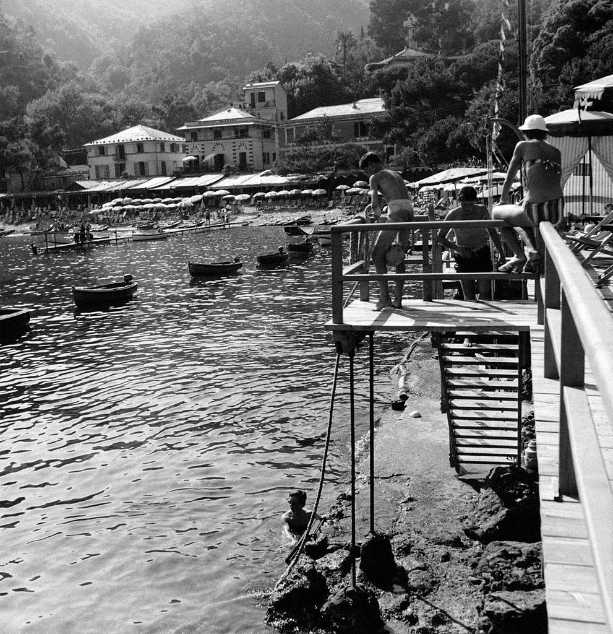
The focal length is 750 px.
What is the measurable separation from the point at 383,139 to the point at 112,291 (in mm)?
49766

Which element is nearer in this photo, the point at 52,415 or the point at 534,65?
the point at 52,415

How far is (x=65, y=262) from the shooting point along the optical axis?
158 ft

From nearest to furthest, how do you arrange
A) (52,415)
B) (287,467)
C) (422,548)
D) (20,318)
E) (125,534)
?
(422,548) → (125,534) → (287,467) → (52,415) → (20,318)

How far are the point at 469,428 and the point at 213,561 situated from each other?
149 inches

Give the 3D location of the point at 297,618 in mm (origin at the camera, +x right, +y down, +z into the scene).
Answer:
(-99, 3210, 7957)

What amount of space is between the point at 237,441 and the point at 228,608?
205 inches

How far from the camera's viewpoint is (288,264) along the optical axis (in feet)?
136

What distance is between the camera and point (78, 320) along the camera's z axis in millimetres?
27219

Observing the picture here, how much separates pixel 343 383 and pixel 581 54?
160 feet

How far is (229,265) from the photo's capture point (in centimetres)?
3700

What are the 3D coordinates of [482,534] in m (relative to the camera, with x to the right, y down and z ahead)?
(1.98, 2.44, 8.36)

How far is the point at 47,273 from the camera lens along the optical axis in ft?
139

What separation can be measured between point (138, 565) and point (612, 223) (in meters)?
8.39

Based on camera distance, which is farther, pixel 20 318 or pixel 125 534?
pixel 20 318

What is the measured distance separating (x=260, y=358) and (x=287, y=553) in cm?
1070

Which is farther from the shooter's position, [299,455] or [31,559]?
[299,455]

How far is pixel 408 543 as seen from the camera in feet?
28.9

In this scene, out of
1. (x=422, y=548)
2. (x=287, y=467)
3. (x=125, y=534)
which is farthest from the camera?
(x=287, y=467)

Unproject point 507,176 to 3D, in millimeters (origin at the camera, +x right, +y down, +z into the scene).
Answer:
(2075, -1453, 7699)

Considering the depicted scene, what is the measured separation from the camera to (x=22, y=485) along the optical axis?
40.2 ft

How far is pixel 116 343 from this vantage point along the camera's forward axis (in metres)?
22.9

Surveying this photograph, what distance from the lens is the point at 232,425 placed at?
578 inches
